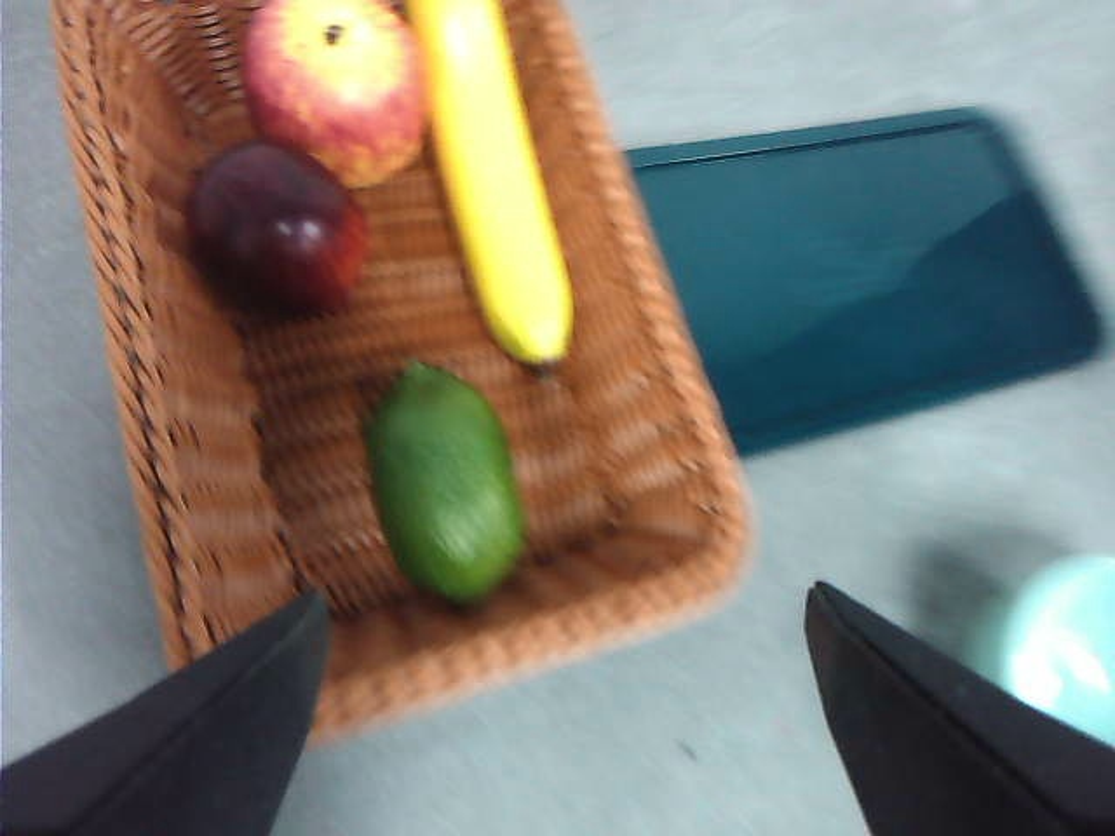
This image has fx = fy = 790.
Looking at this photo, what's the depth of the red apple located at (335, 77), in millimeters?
285 millimeters

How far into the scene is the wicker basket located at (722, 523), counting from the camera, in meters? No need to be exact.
0.28 meters

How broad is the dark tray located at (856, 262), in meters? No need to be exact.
0.16 meters

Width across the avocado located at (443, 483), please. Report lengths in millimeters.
50 millimeters

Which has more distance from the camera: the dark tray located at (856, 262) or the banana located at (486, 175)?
the dark tray

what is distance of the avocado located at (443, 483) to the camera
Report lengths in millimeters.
264 millimeters

